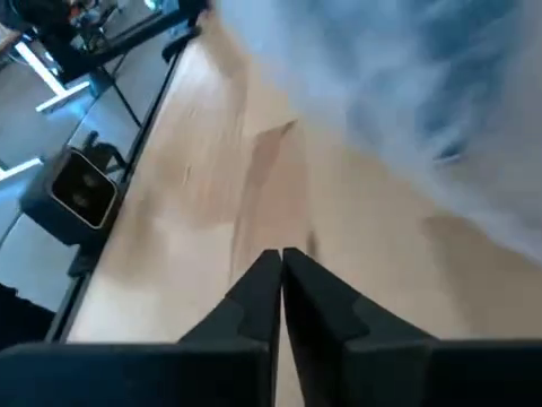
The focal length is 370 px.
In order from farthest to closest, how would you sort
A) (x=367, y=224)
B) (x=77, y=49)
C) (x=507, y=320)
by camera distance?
(x=77, y=49) > (x=367, y=224) > (x=507, y=320)

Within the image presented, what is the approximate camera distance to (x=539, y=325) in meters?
0.109

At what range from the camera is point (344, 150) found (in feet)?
0.643

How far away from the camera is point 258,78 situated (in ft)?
0.987

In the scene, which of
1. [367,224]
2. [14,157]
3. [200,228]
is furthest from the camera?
[14,157]

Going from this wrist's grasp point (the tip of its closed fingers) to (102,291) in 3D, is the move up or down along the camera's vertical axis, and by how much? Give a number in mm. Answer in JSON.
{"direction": "down", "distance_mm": 30}

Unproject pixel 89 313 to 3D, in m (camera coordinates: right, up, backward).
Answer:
(-0.098, -0.060, -0.192)

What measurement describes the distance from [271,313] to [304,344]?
2.3 cm

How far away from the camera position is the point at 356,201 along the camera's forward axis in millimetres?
170

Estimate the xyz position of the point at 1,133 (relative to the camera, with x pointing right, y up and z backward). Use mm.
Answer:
(-2091, 540, -2711)

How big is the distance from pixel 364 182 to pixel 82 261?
0.570ft

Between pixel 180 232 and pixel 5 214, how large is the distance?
2.190 m

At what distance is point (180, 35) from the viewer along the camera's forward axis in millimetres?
476

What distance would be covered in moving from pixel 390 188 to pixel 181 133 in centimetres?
18.3

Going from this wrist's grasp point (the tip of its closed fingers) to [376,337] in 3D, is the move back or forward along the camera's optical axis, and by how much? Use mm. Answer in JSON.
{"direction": "back", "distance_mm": 51}

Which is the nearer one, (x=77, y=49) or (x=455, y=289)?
(x=455, y=289)

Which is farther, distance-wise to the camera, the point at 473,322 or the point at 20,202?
the point at 20,202

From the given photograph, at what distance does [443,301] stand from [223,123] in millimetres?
199

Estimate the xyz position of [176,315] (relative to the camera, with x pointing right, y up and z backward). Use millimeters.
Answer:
(-44, -52, -167)

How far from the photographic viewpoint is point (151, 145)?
300 millimetres

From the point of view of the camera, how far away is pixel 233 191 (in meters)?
0.213

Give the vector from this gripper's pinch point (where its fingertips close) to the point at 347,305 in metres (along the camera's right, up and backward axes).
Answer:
(0.010, 0.000, 0.040)

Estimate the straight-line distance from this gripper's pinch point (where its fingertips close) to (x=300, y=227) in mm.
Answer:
65

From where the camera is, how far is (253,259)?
17.2cm

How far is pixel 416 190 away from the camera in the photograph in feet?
0.524

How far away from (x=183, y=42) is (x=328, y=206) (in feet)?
1.239

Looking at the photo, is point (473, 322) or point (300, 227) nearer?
point (473, 322)
